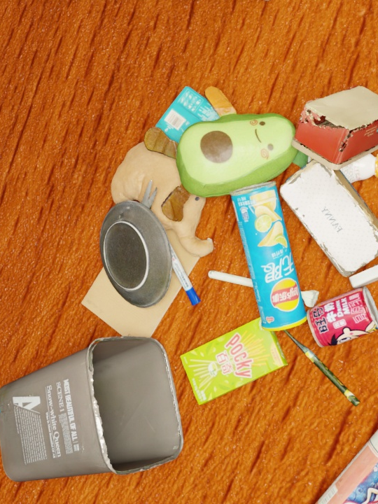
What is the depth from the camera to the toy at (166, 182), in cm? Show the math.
Edge pixels: (111, 180), (213, 249)
Real size across the line of sight ≈ 20.3 cm
Apparent size = √((213 − 111)² + (249 − 180)²) = 123 px
Focal length ≈ 640 px
Depth = focal length × real size / apparent size = 640 × 20.3 / 123 = 105.6 cm
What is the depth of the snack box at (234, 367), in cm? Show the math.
Edge pixels: (188, 379), (277, 338)
Real size across the line of sight ≈ 15.4 cm
Apparent size = √((277 − 188)² + (379 − 338)²) = 98 px
Depth = focal length × real size / apparent size = 640 × 15.4 / 98 = 100.6 cm
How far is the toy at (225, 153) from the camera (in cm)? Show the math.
Edge pixels: (161, 212), (298, 150)
Real size across the line of sight ≈ 23.1 cm
Apparent size = √((298 − 161)² + (212 − 150)²) = 150 px
Depth = focal length × real size / apparent size = 640 × 23.1 / 150 = 98.6 cm
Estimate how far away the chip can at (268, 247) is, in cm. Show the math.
Edge pixels: (251, 186), (285, 329)
Real size across the line of sight ≈ 21.7 cm
Apparent size = √((285 − 251)² + (329 − 186)²) = 147 px
Depth = focal length × real size / apparent size = 640 × 21.7 / 147 = 94.5 cm
